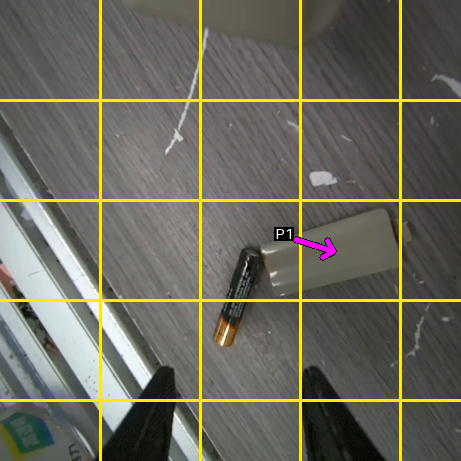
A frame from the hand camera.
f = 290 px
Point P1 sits 6.3 cm from the gripper's fingertips.
